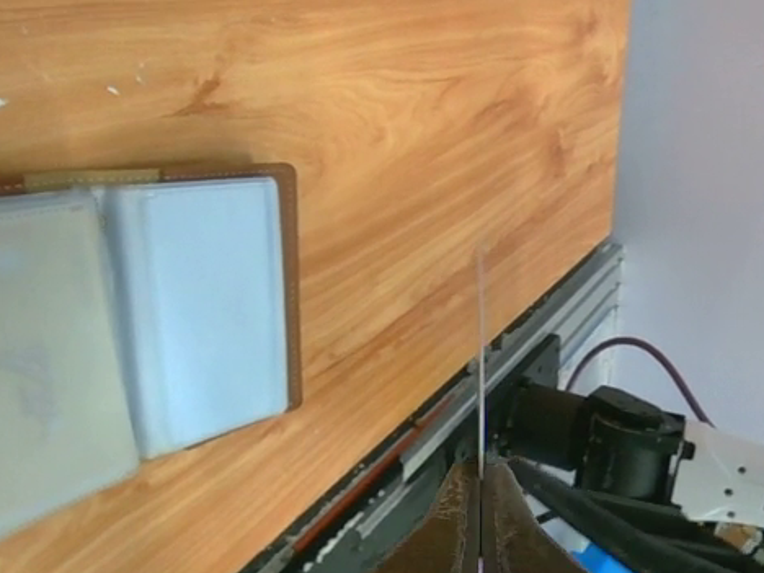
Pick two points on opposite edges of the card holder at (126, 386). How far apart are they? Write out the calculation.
True size ≈ 9.9 cm
Edges: (30, 177), (47, 510)
Size in the image = sqrt((47 - 30)^2 + (510 - 177)^2) = 333 px
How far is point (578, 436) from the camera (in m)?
0.538
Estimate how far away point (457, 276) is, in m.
0.458
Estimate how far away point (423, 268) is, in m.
0.415
